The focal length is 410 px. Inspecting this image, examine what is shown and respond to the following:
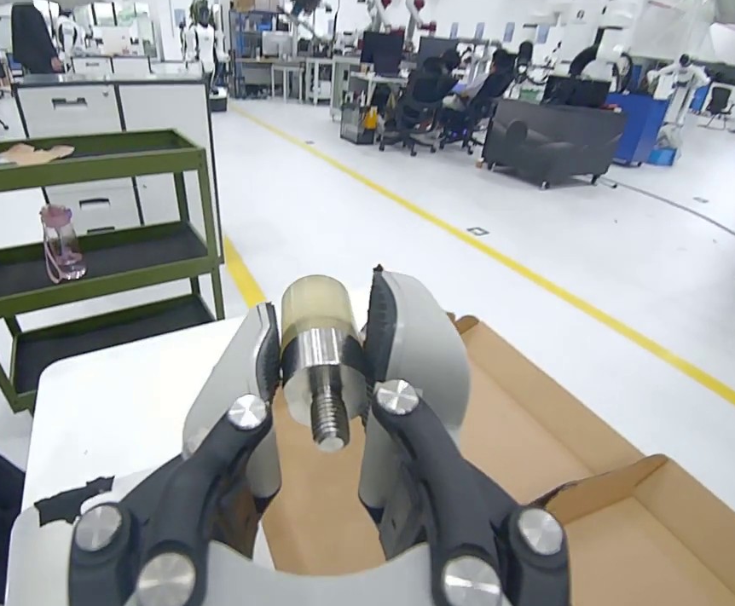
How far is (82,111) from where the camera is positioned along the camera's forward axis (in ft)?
4.641

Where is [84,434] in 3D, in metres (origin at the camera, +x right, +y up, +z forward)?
(-0.367, -0.170, 0.496)

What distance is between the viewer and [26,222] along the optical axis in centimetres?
221.1

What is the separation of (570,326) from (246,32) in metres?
5.476

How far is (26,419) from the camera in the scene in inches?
45.44

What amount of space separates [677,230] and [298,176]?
2.725 m

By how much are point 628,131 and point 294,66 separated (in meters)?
4.009

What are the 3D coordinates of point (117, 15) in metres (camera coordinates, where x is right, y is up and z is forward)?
(-3.011, 3.473, 4.529)

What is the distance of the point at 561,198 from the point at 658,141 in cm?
192.9

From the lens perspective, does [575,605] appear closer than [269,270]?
Yes

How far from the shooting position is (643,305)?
195.4 cm

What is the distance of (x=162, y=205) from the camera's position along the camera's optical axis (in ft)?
5.843

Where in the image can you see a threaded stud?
[316, 350]

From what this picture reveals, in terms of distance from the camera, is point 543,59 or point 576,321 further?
point 543,59

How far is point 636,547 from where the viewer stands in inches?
15.64

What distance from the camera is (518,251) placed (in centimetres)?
234.5

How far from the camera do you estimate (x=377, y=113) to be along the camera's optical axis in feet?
12.909
